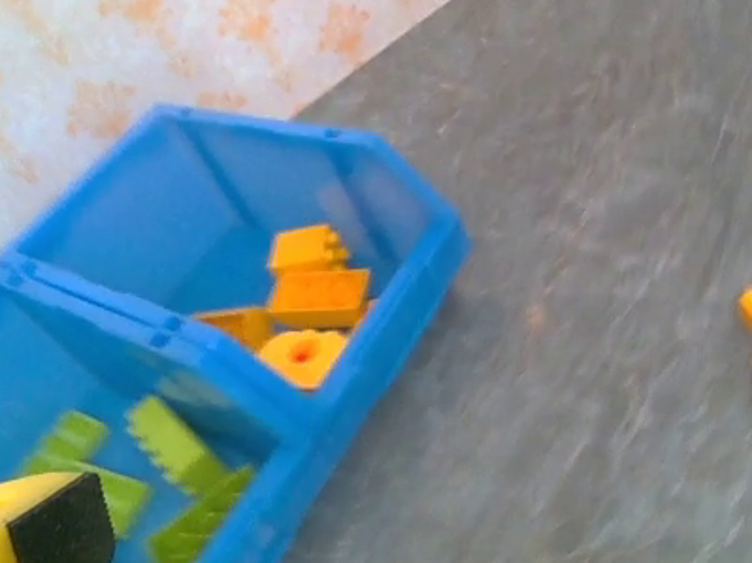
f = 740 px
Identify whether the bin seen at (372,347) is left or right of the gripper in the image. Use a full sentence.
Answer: To bring the tool in line with the bin seen at (372,347), nudge it left.
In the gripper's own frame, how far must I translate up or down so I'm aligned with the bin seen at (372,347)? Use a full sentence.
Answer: The up/down move of the end effector in its own frame that lines it up with the bin seen at (372,347) is 15.3 cm down.
